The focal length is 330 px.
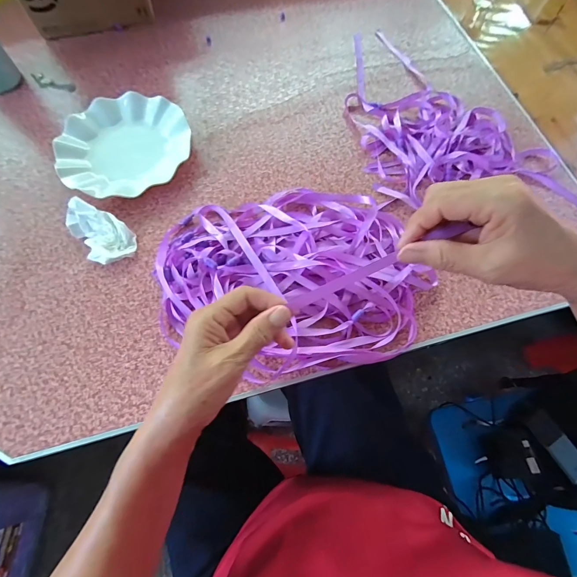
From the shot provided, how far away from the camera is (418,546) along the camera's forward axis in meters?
0.255

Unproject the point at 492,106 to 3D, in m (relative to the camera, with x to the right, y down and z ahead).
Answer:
(0.328, -0.293, 0.527)

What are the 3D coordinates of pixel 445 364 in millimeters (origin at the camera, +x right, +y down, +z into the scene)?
(522, 253, 1091)

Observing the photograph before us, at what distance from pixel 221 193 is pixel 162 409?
0.310m

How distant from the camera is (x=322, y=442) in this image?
45.9 centimetres

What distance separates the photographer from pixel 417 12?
620 mm

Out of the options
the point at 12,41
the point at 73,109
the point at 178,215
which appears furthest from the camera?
the point at 12,41

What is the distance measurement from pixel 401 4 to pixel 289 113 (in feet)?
1.177

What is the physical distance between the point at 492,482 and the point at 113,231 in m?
0.782

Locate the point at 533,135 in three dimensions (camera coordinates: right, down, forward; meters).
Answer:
(0.379, -0.236, 0.507)

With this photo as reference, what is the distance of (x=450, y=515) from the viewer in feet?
1.278

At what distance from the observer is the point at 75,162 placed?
44.8 cm

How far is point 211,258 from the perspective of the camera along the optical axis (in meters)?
0.383

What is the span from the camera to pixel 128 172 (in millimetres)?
451

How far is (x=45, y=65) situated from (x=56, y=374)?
1.695 feet

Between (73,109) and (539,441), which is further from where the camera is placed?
(539,441)

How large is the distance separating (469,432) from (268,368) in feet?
1.671

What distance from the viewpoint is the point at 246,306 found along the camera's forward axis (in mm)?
273

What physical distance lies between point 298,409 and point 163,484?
255mm

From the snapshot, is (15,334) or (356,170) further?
(356,170)

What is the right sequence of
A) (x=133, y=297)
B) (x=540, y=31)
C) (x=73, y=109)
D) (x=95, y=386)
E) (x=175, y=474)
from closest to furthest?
(x=175, y=474), (x=95, y=386), (x=133, y=297), (x=73, y=109), (x=540, y=31)

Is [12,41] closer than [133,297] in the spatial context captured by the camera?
No

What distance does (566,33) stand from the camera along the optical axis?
0.615 m
